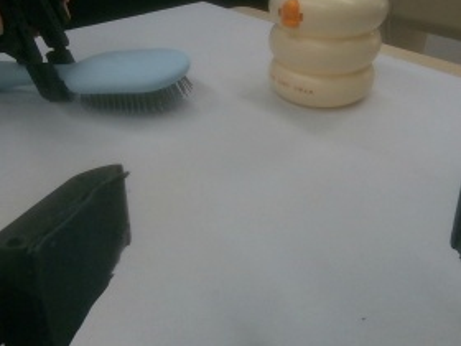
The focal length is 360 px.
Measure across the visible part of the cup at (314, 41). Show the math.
Real span ≈ 9.6 cm
Opposite edges: (270, 41), (381, 41)
Span in the image = 381 - 270 = 111 px
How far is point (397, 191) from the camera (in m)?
0.24
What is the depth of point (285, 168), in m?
0.26
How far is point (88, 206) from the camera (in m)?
0.07
